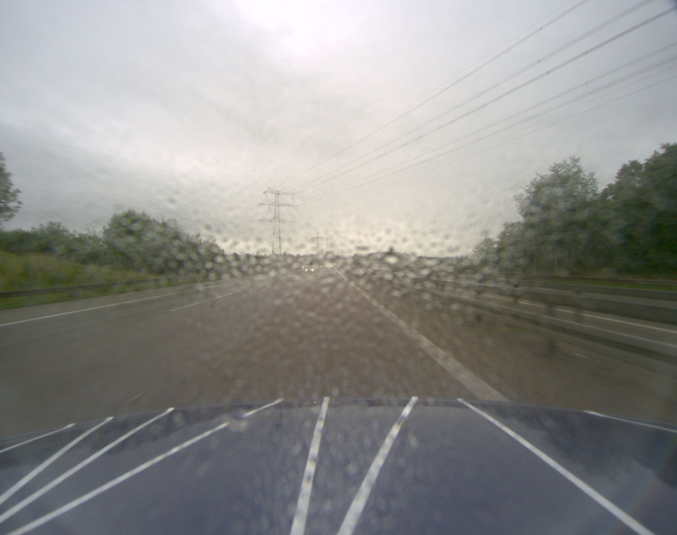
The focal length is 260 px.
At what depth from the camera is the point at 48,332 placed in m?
6.85

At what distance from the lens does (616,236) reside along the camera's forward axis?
85.7 ft

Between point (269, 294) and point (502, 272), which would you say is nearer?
point (269, 294)

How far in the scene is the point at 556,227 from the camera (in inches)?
1237

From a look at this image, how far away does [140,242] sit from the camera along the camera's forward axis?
2890 cm

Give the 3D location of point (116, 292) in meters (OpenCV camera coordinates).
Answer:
(-14.83, 1.67, 16.60)

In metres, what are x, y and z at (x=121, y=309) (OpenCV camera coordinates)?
(-9.25, 1.80, 10.63)

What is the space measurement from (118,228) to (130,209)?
326cm

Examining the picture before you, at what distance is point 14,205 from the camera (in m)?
13.3

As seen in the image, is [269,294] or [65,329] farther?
[269,294]

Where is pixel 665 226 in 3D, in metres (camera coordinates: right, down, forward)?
(26.60, -3.35, 22.49)

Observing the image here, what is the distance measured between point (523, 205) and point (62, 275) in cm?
4826

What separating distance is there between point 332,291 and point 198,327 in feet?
31.7

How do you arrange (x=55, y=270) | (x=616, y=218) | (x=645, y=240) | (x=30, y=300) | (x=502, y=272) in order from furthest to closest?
(x=502, y=272) → (x=616, y=218) → (x=645, y=240) → (x=55, y=270) → (x=30, y=300)

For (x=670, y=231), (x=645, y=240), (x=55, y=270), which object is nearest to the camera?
(x=55, y=270)

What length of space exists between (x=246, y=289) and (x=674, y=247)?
33255mm

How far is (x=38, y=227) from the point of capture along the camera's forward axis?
79.6 feet

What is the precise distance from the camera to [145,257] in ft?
97.1

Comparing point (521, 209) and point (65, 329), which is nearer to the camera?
point (65, 329)

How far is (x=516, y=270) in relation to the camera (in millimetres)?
36242

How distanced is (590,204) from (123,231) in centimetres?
5486

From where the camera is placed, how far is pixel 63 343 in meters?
5.83

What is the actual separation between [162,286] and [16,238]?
49.4ft
